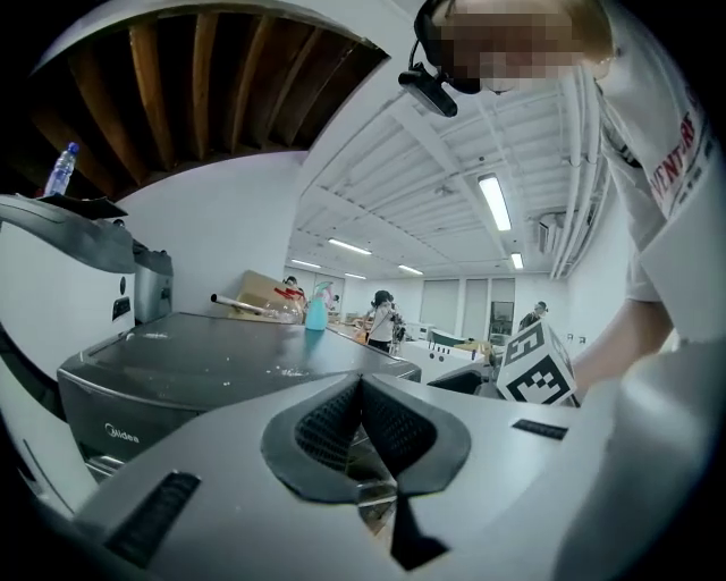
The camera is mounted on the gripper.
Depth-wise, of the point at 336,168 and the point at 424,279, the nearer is the point at 336,168.
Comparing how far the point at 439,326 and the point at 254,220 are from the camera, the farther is the point at 439,326.
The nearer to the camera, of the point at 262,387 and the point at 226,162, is the point at 262,387.
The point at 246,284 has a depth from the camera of 1.24 metres.
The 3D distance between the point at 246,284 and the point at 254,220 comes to 0.62 metres.
